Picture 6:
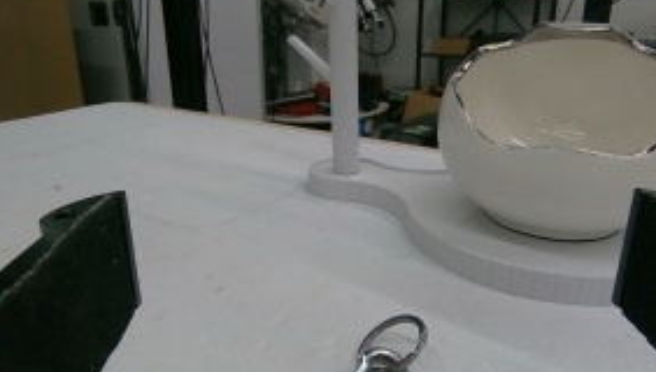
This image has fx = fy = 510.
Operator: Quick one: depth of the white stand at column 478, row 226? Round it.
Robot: It's 0.29 m away.
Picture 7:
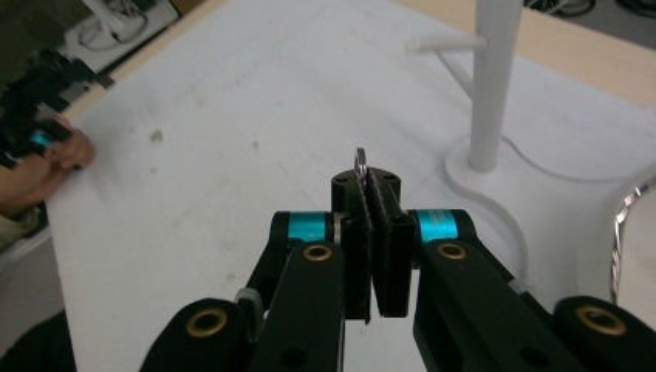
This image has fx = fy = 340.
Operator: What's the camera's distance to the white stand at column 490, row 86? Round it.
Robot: It's roughly 0.18 m from the lens.
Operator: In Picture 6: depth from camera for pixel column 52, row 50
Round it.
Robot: Estimated at 1.86 m.
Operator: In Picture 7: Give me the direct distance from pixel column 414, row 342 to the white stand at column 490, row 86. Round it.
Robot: Around 0.17 m, point to point.
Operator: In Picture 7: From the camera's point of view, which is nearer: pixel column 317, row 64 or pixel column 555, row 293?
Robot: Pixel column 555, row 293 is nearer.
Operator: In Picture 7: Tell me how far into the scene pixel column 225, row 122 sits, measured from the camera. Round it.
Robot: Looks like 0.40 m.
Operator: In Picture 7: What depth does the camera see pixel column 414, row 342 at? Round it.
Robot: Roughly 0.23 m.
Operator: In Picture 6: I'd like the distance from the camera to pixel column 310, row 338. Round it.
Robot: The depth is 0.22 m.
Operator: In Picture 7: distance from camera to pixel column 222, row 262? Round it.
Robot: The depth is 0.31 m.
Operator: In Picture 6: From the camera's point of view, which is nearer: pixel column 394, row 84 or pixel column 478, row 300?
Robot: Pixel column 478, row 300 is closer.
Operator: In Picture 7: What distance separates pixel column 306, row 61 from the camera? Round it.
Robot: 0.41 m.
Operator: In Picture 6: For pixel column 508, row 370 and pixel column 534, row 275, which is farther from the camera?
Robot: Pixel column 534, row 275 is more distant.
